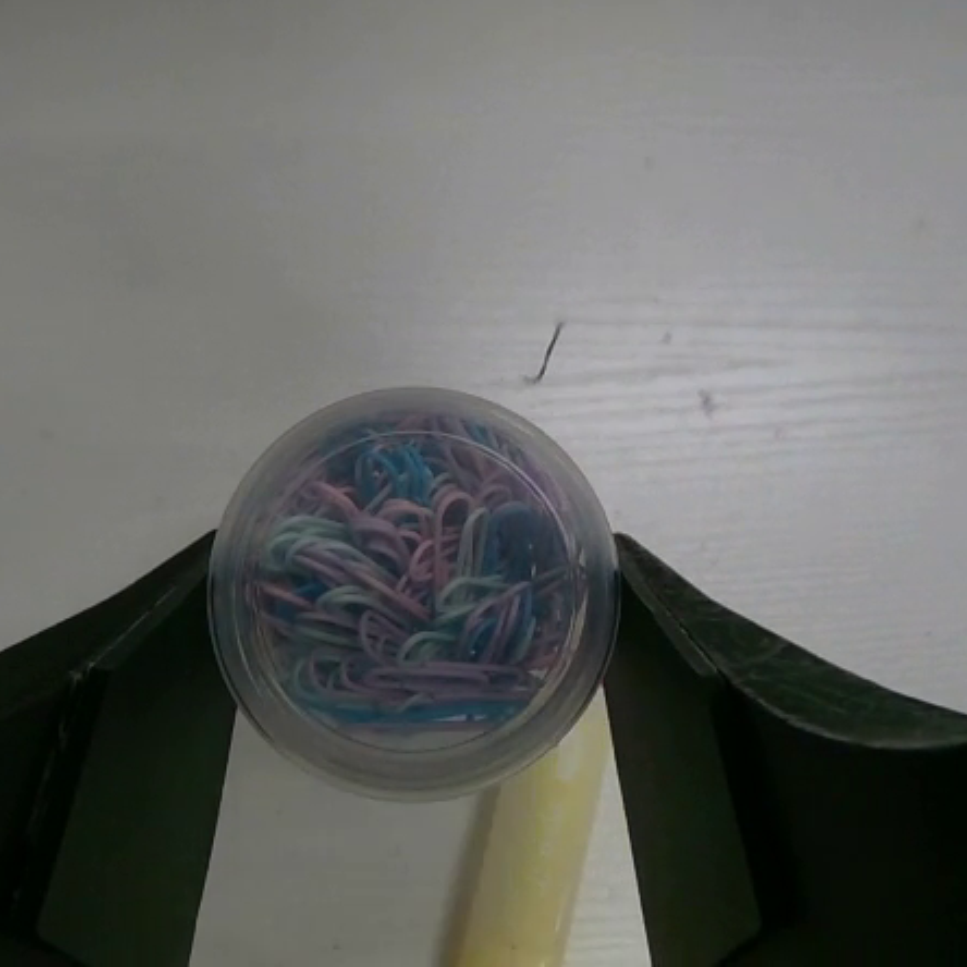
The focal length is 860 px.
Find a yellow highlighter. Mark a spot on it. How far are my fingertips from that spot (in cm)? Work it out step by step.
Where the fingertips would meet: at (421, 549), depth ~ 14.9 cm
Yellow highlighter: at (523, 889), depth ~ 19.8 cm
Forward = object depth - fingertip depth = 19.8 - 14.9 = 4.9 cm
Right of the fingertips ~ 2.2 cm
Down from the fingertips ~ 8.5 cm
Total distance = sqrt(forward**2 + right**2 + down**2) = sqrt(4.9**2 + 2.2**2 + 8.5**2) = 10.1 cm
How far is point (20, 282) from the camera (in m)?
0.219
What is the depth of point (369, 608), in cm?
13.1
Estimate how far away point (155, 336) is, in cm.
21.9
